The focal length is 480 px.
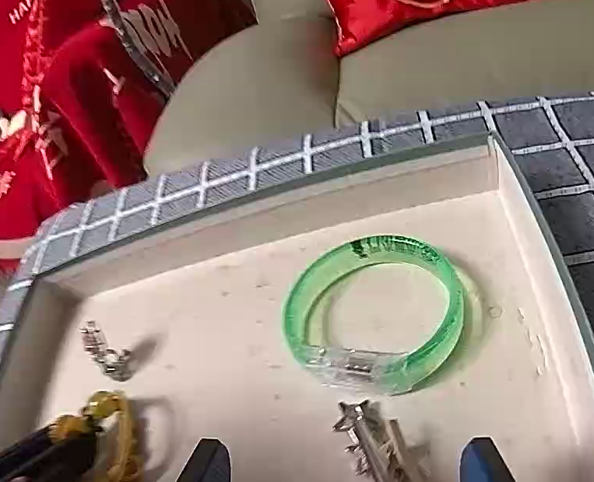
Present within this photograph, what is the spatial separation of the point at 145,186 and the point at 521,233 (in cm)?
28.4

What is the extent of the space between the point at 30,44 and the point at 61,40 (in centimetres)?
8.6

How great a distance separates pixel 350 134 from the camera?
1.015 ft

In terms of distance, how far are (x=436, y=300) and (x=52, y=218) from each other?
0.37m

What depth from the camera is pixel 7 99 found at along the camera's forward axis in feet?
4.18

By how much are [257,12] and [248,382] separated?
0.99 meters

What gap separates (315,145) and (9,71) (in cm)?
139.2

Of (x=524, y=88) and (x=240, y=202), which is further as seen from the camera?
(x=524, y=88)

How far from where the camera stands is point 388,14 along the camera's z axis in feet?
2.10

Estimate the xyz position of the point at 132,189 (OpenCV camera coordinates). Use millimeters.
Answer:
(-134, -46, 376)

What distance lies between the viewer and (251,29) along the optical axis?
77.5 cm

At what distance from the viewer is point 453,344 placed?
172 millimetres

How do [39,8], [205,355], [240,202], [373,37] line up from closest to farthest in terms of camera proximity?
[205,355] → [240,202] → [373,37] → [39,8]

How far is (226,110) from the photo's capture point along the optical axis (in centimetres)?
57.1

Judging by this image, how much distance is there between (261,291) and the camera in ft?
0.78

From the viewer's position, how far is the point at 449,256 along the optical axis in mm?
209

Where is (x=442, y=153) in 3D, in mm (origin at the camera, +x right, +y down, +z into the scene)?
(67, -43, 216)

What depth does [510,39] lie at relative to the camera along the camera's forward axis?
0.52 m

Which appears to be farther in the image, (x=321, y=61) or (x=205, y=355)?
(x=321, y=61)

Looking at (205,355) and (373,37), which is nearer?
(205,355)

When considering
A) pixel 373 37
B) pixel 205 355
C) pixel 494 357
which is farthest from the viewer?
pixel 373 37

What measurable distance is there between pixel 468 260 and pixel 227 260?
0.13 m

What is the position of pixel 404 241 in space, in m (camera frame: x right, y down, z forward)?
(0.047, 0.000, 0.208)
